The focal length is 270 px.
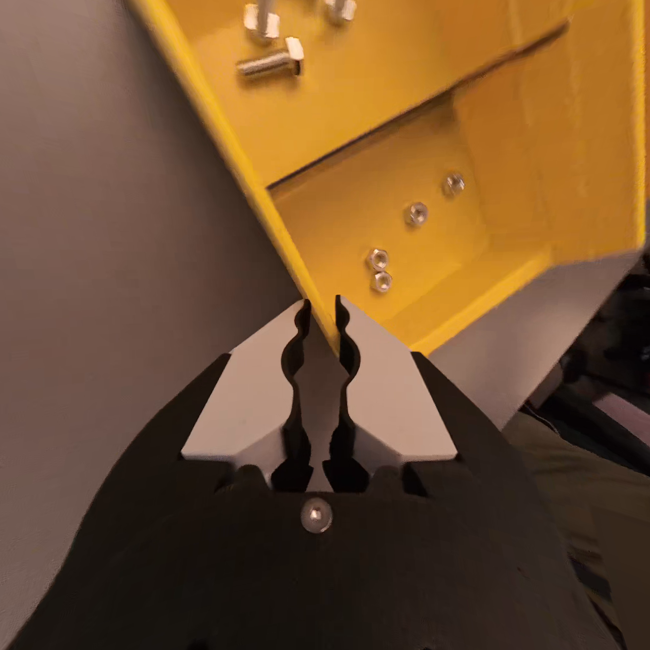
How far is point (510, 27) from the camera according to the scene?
16.8 centimetres

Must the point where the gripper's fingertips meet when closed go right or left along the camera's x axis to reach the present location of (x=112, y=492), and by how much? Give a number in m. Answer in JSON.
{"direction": "left", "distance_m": 0.044}

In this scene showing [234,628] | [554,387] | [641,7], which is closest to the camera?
[234,628]

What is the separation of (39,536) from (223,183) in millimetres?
277

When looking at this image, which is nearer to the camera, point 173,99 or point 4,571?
point 173,99

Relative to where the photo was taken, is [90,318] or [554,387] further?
[554,387]

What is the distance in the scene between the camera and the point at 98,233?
0.534ft

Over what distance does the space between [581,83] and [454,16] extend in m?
0.095

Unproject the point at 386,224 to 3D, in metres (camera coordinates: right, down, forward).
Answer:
(0.049, -0.081, 0.221)

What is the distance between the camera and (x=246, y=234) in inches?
7.52

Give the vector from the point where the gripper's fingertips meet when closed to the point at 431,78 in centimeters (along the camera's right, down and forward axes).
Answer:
(7.9, -16.7, 4.8)

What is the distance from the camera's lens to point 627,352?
1628 millimetres

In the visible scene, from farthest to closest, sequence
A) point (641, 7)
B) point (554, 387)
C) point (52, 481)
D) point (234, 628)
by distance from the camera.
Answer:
point (554, 387) > point (52, 481) > point (641, 7) > point (234, 628)

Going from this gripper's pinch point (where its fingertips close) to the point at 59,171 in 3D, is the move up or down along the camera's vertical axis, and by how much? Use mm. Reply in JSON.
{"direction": "up", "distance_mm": 70}

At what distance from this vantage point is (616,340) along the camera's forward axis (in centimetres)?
165.4

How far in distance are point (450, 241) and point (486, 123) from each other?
0.088m

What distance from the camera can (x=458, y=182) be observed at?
23.0 cm

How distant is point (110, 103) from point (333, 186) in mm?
136

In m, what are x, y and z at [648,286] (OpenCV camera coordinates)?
(0.706, -0.085, 0.595)

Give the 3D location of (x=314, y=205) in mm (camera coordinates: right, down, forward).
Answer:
(-7, -87, 198)

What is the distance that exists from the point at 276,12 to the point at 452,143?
5.97 inches

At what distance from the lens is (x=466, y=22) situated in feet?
0.597

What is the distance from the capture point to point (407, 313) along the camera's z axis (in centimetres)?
23.6

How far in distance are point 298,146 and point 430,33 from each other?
0.128 metres

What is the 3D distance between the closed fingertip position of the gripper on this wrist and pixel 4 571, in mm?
293

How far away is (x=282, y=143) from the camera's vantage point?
17.9 cm
